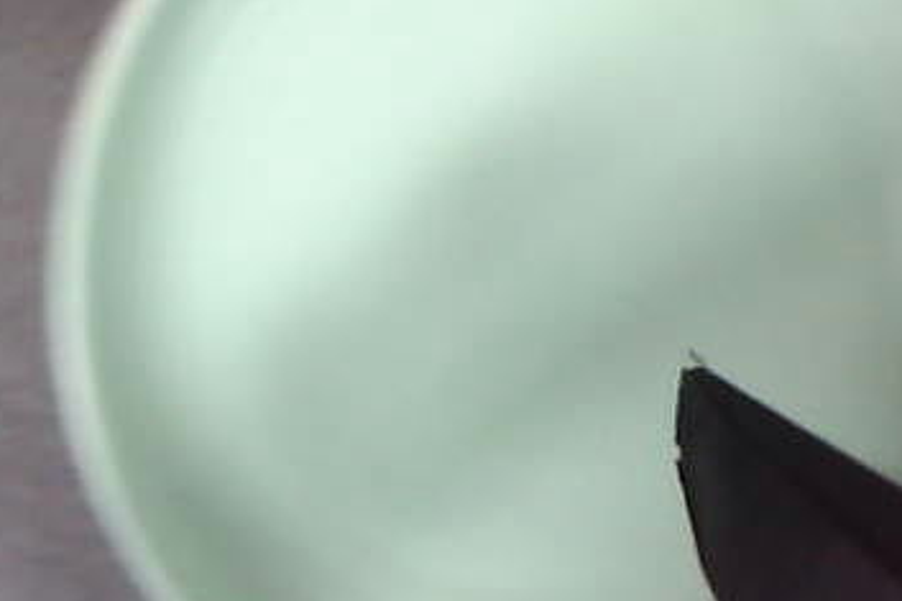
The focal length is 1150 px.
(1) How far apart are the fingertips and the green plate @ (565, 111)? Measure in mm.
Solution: Roughly 145 millimetres
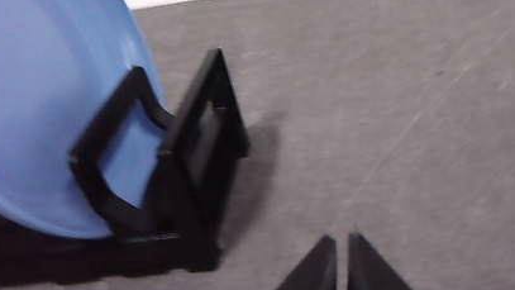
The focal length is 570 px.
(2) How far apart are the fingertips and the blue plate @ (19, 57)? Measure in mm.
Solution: Roughly 269 millimetres
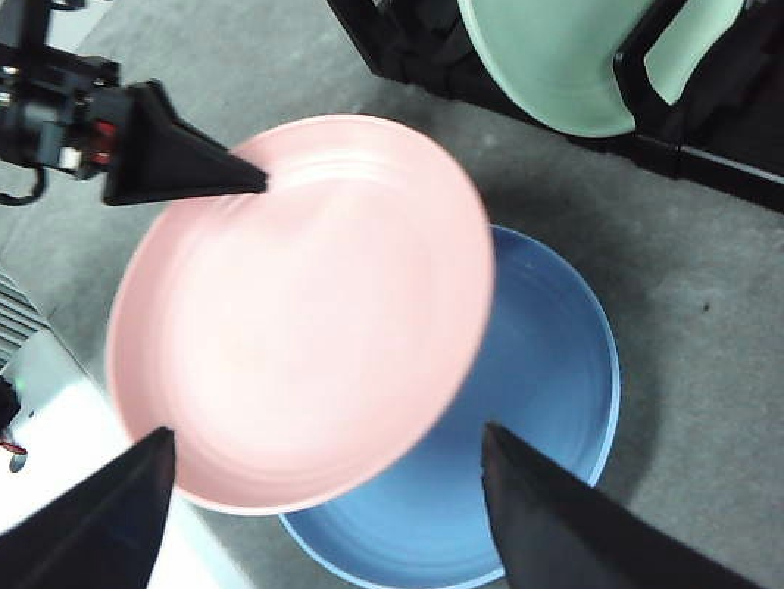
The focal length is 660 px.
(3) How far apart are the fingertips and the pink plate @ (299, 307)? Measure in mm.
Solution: Roughly 215 millimetres
